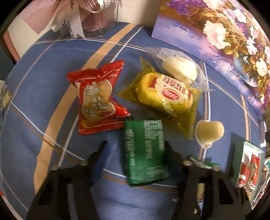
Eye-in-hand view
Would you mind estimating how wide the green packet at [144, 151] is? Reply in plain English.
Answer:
Approximately 41 mm.
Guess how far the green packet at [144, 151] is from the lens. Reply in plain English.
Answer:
Roughly 103 mm from the viewpoint.
